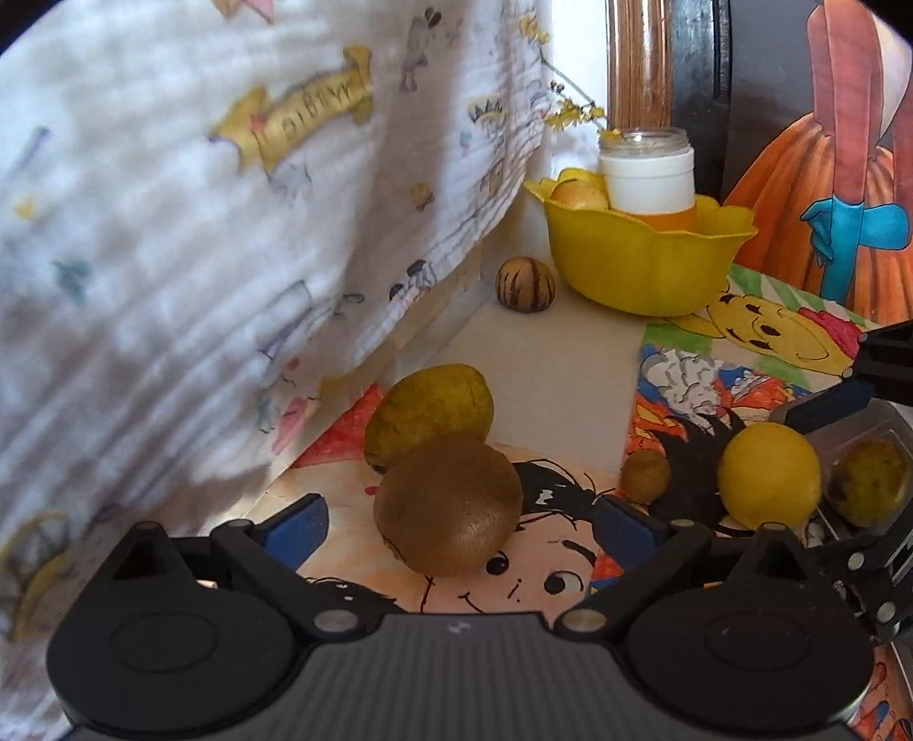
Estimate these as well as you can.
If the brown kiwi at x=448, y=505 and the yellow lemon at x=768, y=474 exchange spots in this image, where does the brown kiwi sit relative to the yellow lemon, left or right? right
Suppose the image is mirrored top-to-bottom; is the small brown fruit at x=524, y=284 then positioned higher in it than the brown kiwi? no
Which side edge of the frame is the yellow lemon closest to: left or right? right
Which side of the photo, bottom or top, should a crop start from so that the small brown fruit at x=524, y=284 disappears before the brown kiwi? top
